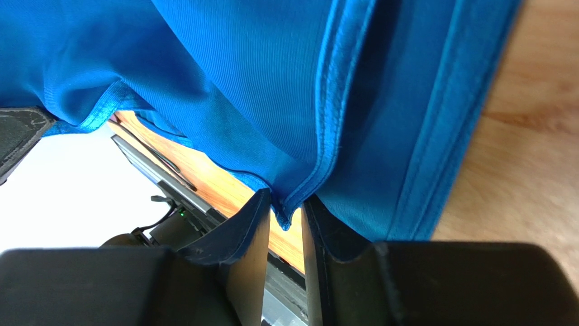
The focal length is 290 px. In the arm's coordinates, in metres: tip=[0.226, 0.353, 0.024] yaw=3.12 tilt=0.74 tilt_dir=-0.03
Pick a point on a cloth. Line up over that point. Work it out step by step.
Cloth: at (322, 92)
Where the gripper would land: (284, 195)
Error right in the image: about 0.018 m
Error up in the image: about 0.073 m
Image right, in the arm's axes = (cos(yaw), sin(yaw)) = (cos(3.12), sin(3.12)) = (-1.000, 0.022)
Image up, in the arm's axes = (-sin(yaw), cos(yaw)) = (-0.022, -1.000)
Move = error right * image right + error up * image up = 0.018 * (-1.000, 0.022) + 0.073 * (-0.022, -1.000) = (-0.020, -0.073) m
Target = tip + move = (0.226, 0.353) + (-0.020, -0.073) = (0.206, 0.280) m
Length of the move = sqrt((-0.020)^2 + (-0.073)^2) = 0.076 m
Lined up before the move (within 0.02 m)? 0.076 >= 0.02, so no
